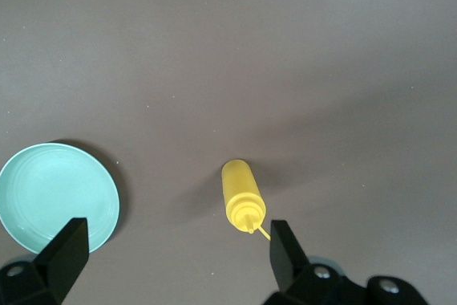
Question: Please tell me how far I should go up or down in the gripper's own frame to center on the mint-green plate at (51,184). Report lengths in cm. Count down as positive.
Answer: 9.5

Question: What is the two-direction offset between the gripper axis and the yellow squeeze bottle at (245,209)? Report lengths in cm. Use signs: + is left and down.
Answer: (-6.2, 7.2)

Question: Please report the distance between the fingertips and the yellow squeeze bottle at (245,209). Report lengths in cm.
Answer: 20.9

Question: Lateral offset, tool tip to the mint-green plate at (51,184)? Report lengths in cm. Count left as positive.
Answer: 23.3

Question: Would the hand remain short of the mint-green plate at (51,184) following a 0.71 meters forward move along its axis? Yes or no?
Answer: No

